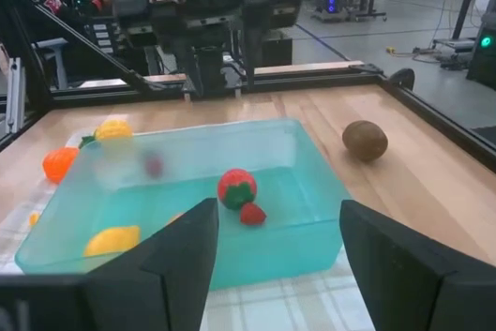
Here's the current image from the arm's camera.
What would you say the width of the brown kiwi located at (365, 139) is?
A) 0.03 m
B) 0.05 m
B
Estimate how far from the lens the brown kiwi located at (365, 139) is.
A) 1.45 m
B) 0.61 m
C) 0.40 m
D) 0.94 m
C
